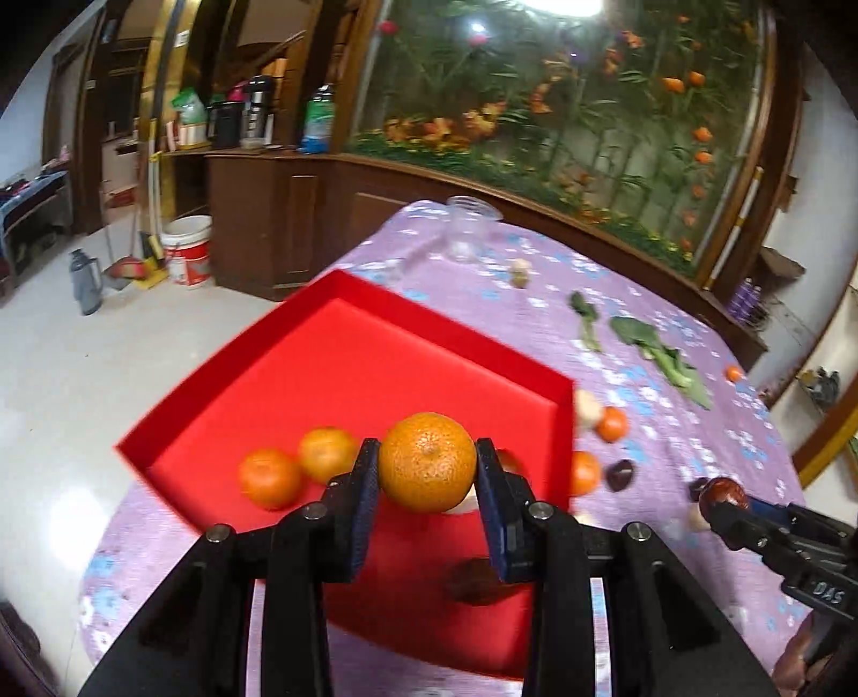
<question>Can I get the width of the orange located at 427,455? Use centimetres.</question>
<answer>Probably around 3.3 cm.</answer>
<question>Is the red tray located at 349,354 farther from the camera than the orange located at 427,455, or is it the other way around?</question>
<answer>It would be the red tray.</answer>
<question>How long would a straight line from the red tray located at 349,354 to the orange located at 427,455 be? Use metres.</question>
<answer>Just about 0.168 m.</answer>
